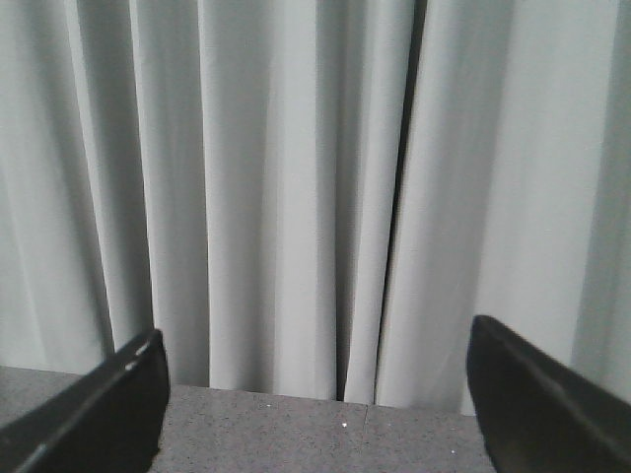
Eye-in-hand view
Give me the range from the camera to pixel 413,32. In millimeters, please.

about 595 mm

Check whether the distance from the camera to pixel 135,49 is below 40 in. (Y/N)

Y

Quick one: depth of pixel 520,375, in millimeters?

about 88 mm

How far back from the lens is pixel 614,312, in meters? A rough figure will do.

about 0.62 m

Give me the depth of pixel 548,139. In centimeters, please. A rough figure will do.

about 58 cm

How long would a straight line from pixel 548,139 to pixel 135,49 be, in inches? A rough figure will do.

about 20 in

